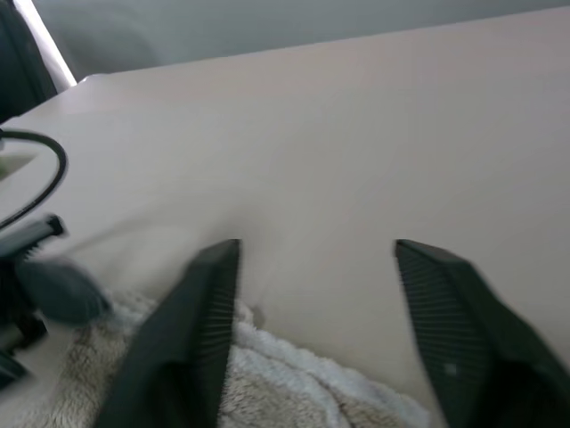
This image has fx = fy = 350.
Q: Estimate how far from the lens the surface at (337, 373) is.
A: 14.7 centimeters
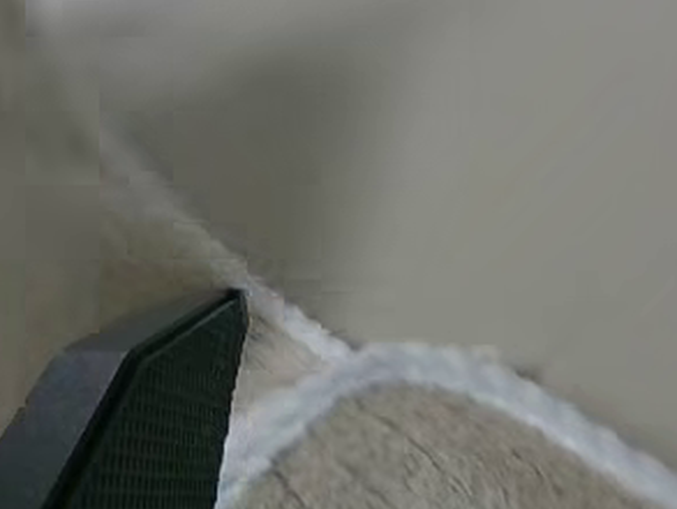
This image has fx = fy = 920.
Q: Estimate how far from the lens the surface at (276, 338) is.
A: 23.8 centimeters
